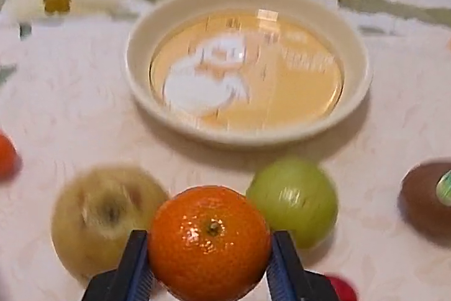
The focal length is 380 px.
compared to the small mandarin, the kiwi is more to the right in this shot.
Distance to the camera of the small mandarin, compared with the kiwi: closer.
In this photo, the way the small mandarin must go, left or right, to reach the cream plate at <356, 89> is right.
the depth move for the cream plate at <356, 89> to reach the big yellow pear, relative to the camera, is closer
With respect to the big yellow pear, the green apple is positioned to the right in the frame.
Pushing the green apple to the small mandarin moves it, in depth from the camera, closer
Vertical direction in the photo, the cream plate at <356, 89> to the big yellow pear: down.
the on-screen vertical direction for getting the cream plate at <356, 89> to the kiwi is down
